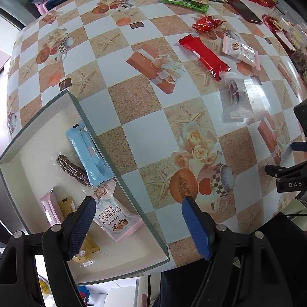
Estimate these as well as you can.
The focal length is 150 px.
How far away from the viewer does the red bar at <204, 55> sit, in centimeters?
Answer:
18.0 cm
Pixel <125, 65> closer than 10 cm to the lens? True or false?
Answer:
false
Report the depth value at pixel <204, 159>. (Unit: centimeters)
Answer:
19.7 cm
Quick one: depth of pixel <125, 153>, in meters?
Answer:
0.195 m
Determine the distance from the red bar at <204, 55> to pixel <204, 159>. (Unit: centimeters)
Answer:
16.2 cm
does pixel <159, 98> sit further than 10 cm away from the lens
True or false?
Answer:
true
